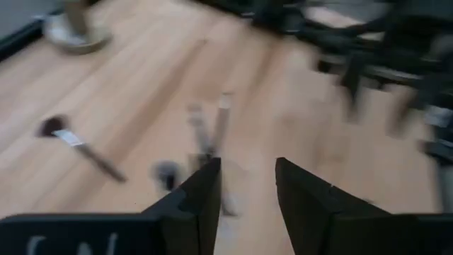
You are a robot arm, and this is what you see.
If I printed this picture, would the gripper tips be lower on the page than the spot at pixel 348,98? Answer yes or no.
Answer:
Yes.
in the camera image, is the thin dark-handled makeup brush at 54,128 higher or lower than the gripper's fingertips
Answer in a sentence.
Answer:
In the camera image, the thin dark-handled makeup brush at 54,128 appears higher than the gripper's fingertips.
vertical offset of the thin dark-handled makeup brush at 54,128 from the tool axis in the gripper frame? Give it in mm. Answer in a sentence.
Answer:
The up/down offset of the thin dark-handled makeup brush at 54,128 from the tool axis, in the gripper's own frame, is 53 millimeters down.
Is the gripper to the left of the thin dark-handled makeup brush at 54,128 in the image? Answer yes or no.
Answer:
no
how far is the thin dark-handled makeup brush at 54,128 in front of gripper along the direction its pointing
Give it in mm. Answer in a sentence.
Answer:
Along the tool axis, the thin dark-handled makeup brush at 54,128 sits beyond the tool tip by 206 millimeters.
